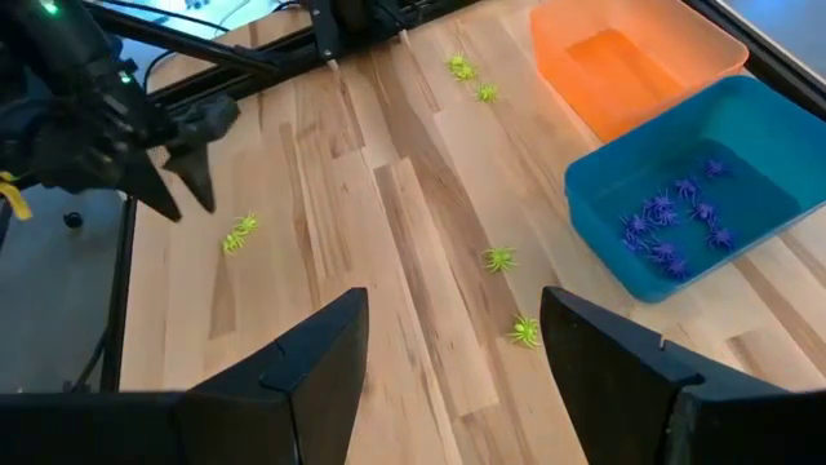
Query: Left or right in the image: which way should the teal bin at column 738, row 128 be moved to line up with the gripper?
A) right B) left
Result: B
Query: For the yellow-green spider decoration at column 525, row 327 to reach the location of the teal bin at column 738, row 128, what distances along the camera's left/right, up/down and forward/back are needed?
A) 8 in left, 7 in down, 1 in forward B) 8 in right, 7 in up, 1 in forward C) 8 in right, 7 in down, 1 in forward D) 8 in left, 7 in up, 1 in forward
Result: B
